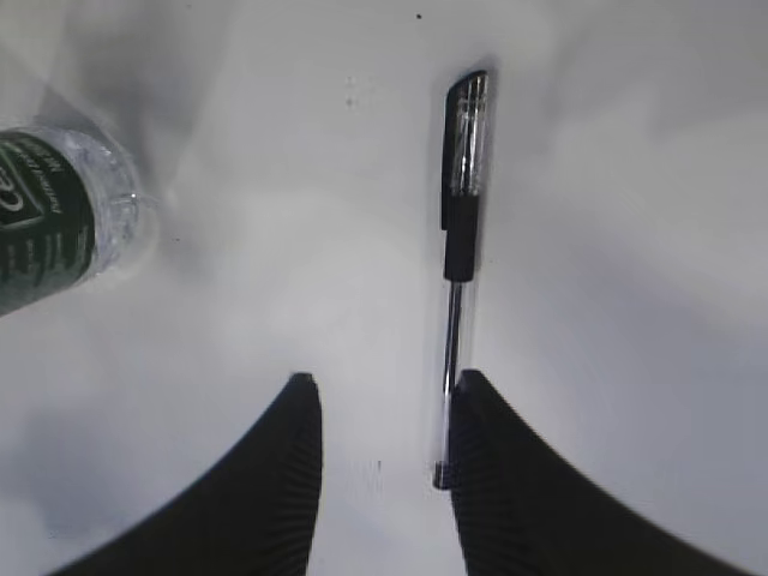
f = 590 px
> Lateral offset, tool tip to the pen at (459, 257)? Answer in a sentence.
Measured left/right from the fingertips, the pen at (459, 257) sits 2.8 centimeters right.
> From the tips of the fingers, how far forward along the approach axis is the pen at (459, 257)? Answer in a sentence.
Moving straight along its axis, the tool tip reaches the level of the pen at (459, 257) after 8.2 centimeters.
